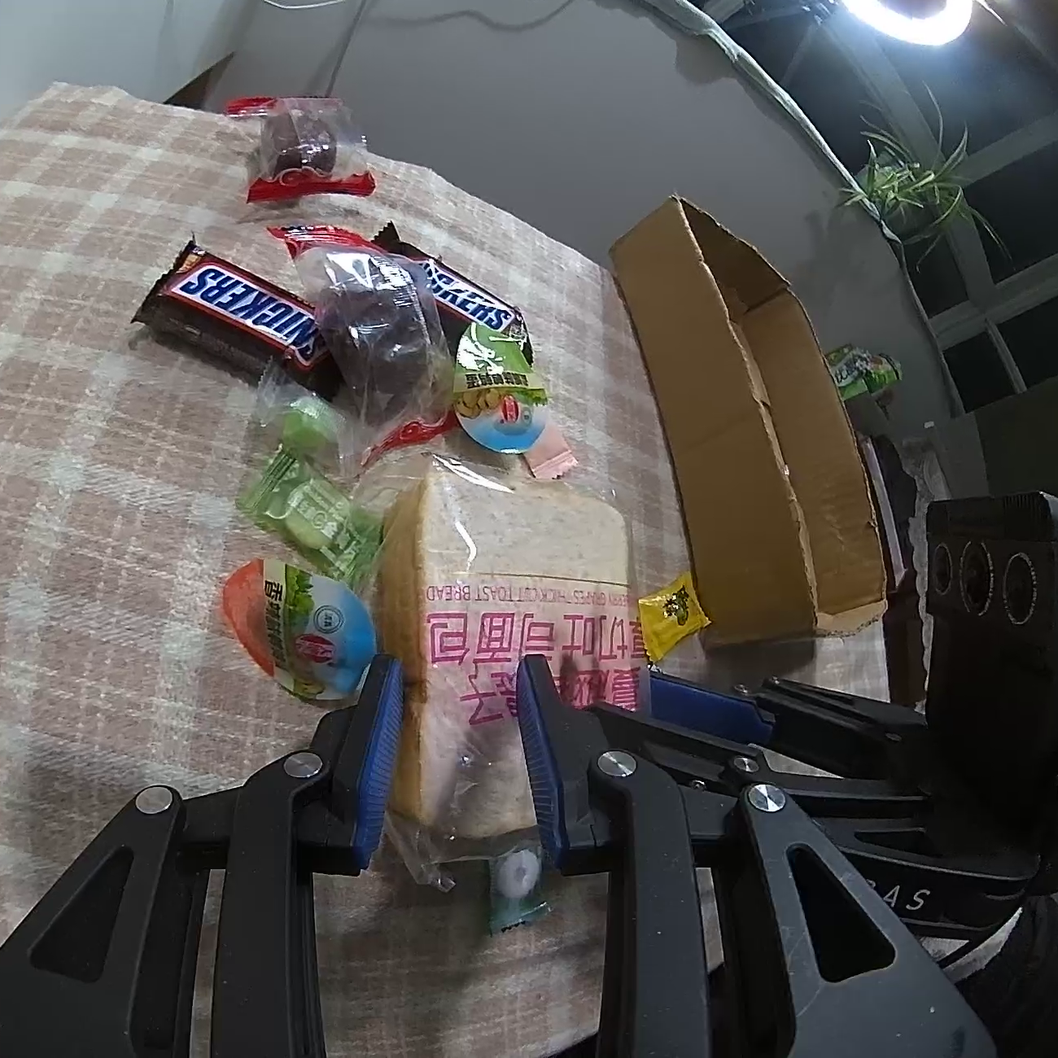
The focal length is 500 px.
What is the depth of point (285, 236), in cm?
12.4
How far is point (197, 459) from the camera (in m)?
0.134
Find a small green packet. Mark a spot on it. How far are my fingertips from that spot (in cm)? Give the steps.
Where the fingertips would meet: at (459, 671), depth ~ 13.1 cm
Small green packet: at (295, 501), depth ~ 14.3 cm
Forward = object depth - fingertip depth = 14.3 - 13.1 = 1.2 cm
Right of the fingertips ~ -4.9 cm
Down from the fingertips ~ -4.6 cm
Distance = sqrt(forward**2 + right**2 + down**2) = sqrt(1.2**2 + (-4.9)**2 + (-4.6)**2) = 6.8 cm
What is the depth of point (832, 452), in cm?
28.9
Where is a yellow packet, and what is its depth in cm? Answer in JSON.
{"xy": [671, 615], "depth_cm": 20.5}
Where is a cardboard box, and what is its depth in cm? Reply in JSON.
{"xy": [756, 427], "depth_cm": 19.0}
